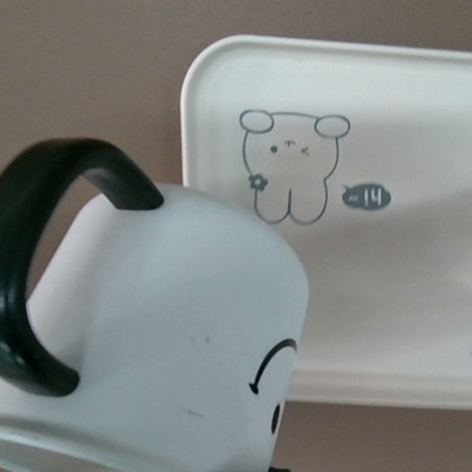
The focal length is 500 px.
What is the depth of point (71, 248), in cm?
14.0
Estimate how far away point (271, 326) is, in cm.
14.7
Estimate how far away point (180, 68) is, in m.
0.26
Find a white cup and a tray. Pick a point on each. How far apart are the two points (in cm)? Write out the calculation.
White cup: pixel (165, 310), depth ≈ 12.8 cm
Tray: pixel (384, 157), depth ≈ 27.9 cm
Difference across the image ≈ 12.0 cm
Depth difference = 27.9 − 12.8 = 15.1 cm
Straight-line distance = √(difference across the image² + depth difference²) = √(12.0² + 15.1²) = 19.3 cm
